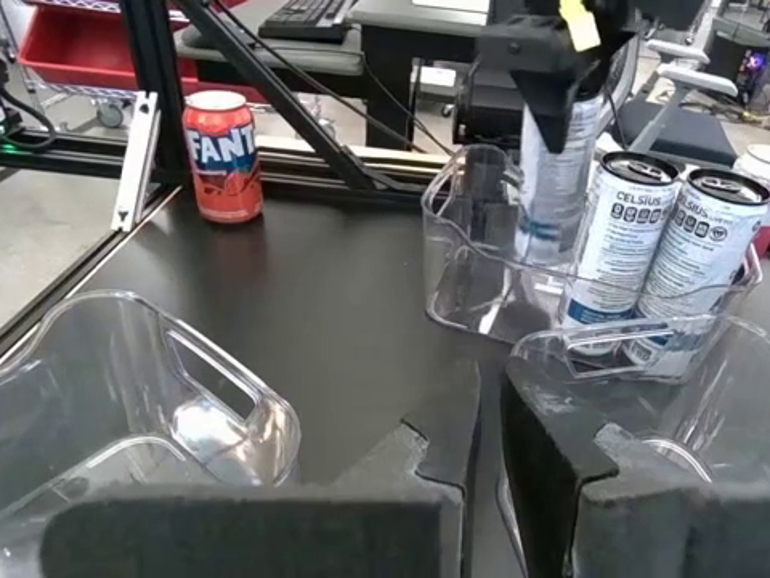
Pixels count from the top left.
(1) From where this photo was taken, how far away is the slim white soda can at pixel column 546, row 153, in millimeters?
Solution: 393 millimeters.
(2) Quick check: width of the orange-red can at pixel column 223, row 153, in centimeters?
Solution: 6.3 centimeters.
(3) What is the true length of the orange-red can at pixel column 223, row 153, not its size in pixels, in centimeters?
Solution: 13.0 centimeters.
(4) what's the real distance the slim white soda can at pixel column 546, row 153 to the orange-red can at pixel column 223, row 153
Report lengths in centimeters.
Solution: 31.1 centimeters.
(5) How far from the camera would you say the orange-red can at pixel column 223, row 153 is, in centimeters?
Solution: 50.2 centimeters.
